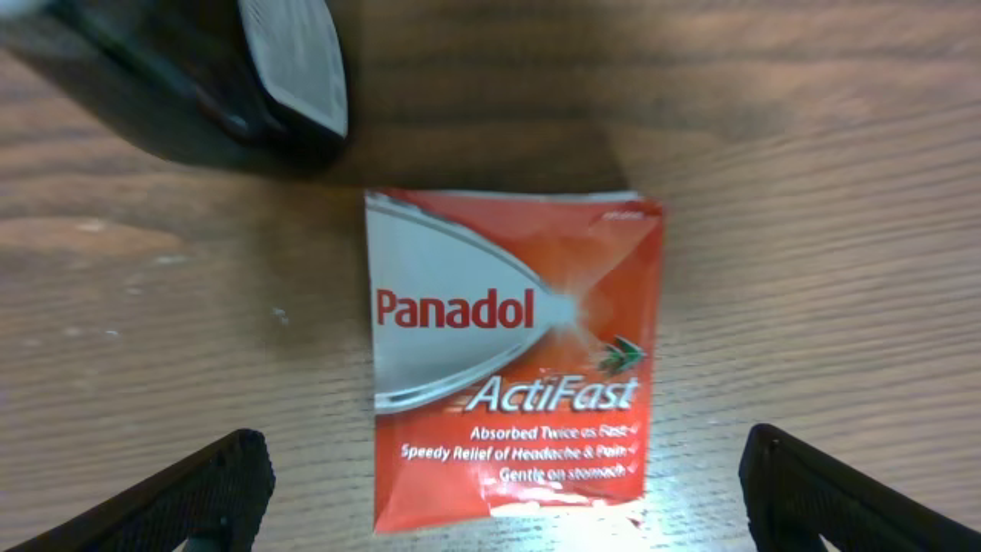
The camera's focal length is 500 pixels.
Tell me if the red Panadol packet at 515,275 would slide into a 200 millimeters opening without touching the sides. Yes
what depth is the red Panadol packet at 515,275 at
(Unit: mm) Somewhere near 115 millimeters.
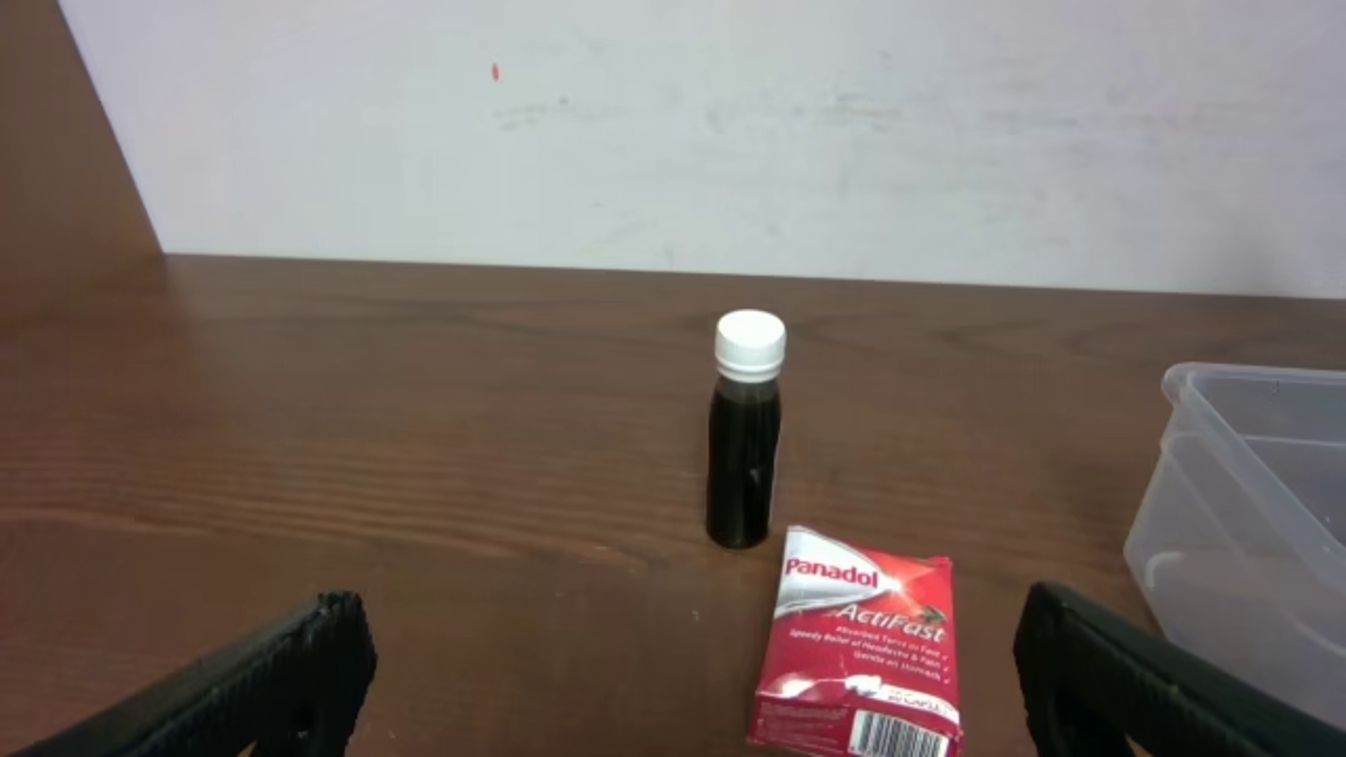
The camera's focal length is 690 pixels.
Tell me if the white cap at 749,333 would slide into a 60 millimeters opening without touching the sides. Yes
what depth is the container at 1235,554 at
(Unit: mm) Somewhere near 249 millimeters.
